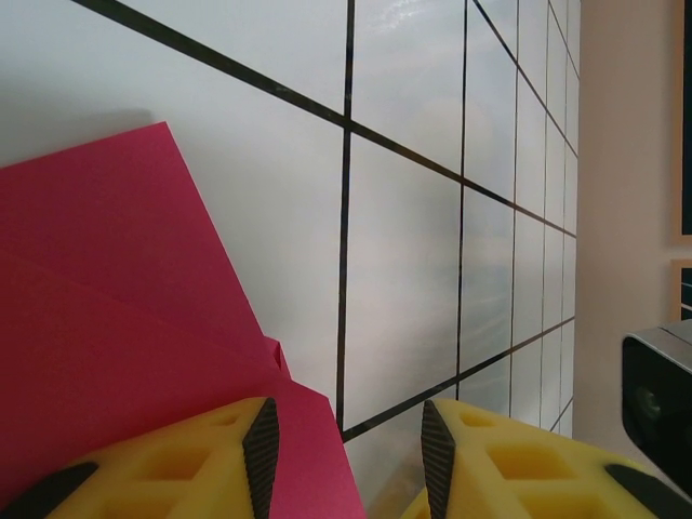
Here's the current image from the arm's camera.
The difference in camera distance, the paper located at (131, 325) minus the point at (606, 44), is -49.4 centimetres.
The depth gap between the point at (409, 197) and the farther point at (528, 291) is 16.4 centimetres.
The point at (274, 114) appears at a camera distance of 11.0 centimetres.
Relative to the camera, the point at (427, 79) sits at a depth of 18.3 centimetres.
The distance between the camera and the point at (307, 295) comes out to 12.2 centimetres.
